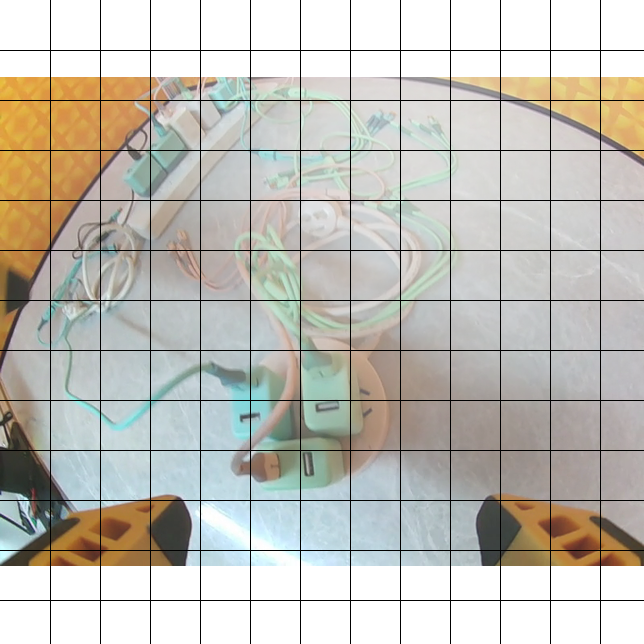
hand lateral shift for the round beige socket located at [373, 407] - right 2 cm
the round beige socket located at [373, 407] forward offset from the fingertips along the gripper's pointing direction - 10 cm
